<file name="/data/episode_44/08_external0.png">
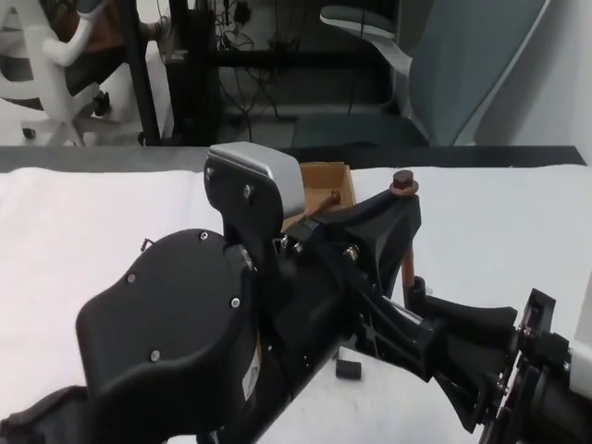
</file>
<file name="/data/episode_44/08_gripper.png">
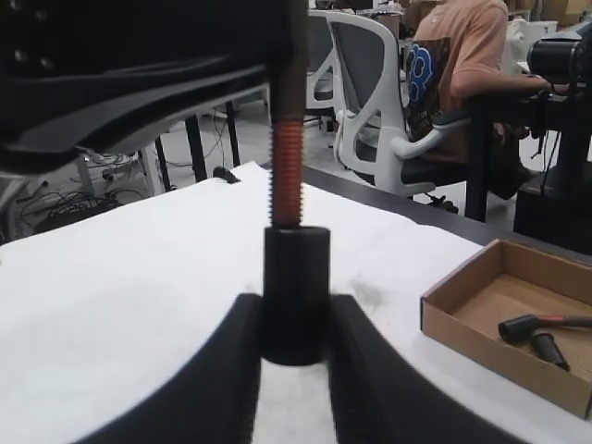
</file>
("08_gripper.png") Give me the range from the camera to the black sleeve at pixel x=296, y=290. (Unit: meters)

0.112

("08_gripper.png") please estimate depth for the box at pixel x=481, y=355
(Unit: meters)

0.407

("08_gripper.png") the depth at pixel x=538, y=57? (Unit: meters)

0.970

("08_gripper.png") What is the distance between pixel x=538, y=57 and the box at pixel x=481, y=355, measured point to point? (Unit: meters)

0.796

